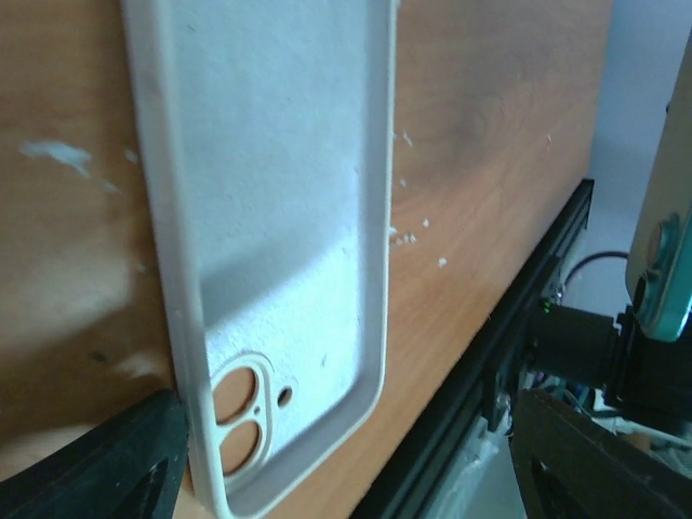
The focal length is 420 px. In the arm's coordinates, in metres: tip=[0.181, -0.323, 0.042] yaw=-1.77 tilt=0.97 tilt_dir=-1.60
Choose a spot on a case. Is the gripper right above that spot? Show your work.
Case: pixel (282, 195)
Going straight down, the gripper lands at: (246, 370)
Offset right in the image ≈ 0.016 m
Offset up in the image ≈ 0.045 m
Image right, in the arm's axes = (cos(yaw), sin(yaw)) = (cos(-1.77), sin(-1.77)) = (-0.198, -0.980)
Image up, in the arm's axes = (-sin(yaw), cos(yaw)) = (0.980, -0.198)
Move = offset right * image right + offset up * image up = 0.016 * (-0.198, -0.980) + 0.045 * (0.980, -0.198) = (0.041, -0.025) m
New position = tip + move = (0.181, -0.323) + (0.041, -0.025) = (0.222, -0.348) m
Distance to move = sqrt(0.041^2 + (-0.025)^2) = 0.048 m
Lined up (within 0.02 m)? 0.048 >= 0.02, so no
